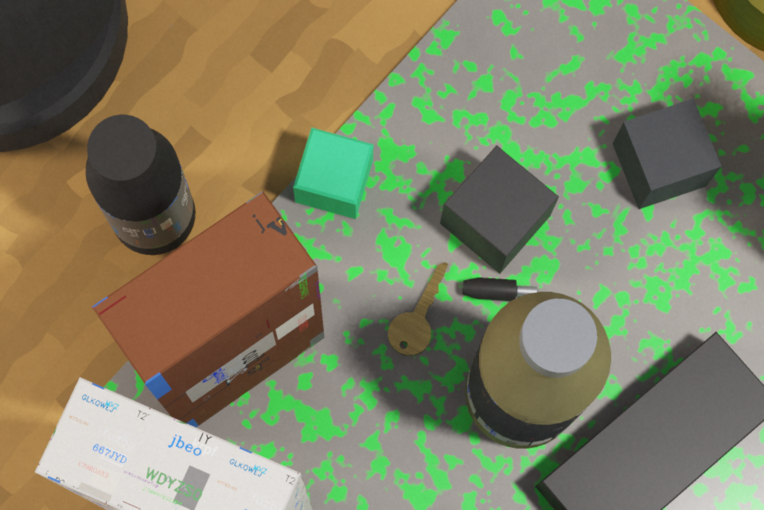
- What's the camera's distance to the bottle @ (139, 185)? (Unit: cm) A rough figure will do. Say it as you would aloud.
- seventy-four centimetres
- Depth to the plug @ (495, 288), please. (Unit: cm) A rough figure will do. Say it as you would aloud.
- eighty-two centimetres
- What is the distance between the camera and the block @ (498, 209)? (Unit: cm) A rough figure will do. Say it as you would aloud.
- eighty centimetres
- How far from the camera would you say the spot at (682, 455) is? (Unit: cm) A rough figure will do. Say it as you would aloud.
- seventy-eight centimetres
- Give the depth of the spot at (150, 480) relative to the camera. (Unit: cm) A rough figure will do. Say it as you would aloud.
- sixty-three centimetres
